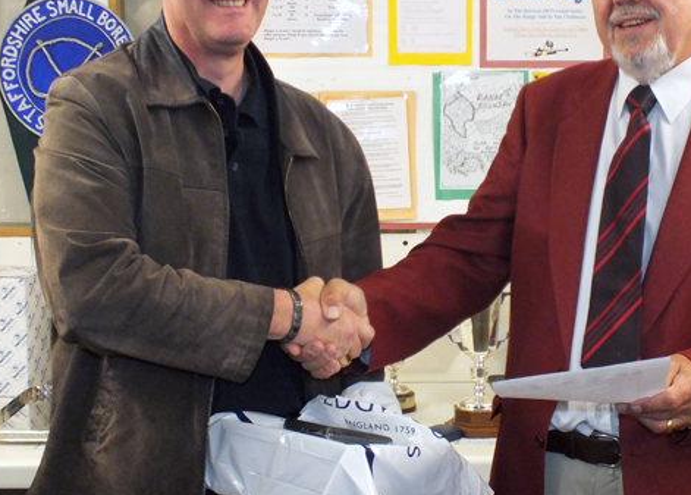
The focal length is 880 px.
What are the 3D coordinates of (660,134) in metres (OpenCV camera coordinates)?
(0.52, -0.19, 1.42)

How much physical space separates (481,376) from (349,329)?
2.43 ft

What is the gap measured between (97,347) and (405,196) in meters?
1.34

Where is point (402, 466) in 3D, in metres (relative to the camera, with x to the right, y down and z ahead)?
(0.08, 0.32, 1.28)

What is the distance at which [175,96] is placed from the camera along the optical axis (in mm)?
1416

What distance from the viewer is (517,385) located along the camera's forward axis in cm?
116

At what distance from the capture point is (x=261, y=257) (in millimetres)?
1502

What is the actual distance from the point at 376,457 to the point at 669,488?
452 mm

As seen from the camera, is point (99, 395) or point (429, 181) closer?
point (99, 395)

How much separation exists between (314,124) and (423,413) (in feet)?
2.99

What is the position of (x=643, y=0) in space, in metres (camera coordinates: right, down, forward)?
(0.49, -0.41, 1.40)

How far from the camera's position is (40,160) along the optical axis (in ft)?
4.54

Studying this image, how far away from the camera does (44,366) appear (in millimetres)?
2354

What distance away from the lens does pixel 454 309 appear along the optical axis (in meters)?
1.69

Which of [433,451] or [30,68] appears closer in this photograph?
[433,451]

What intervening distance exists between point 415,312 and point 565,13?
47.1 inches

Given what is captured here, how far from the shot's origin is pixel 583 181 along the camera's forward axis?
1.45 meters

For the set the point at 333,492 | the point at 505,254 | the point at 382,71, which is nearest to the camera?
the point at 333,492

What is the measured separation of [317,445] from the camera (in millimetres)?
1313

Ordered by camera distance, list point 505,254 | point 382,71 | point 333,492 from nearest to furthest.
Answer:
point 333,492 → point 505,254 → point 382,71

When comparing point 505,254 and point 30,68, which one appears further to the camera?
point 30,68

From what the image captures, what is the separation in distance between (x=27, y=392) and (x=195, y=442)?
3.23ft

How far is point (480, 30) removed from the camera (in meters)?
2.44
